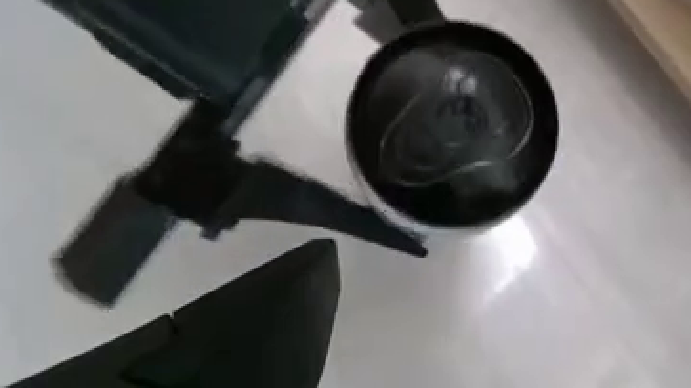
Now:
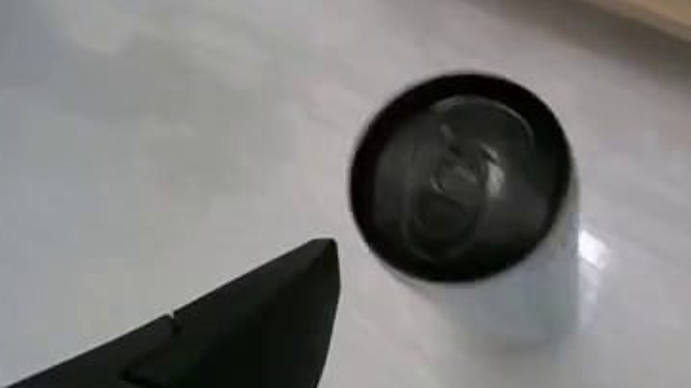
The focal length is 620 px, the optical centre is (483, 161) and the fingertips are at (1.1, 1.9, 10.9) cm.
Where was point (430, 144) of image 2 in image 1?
[447, 80]
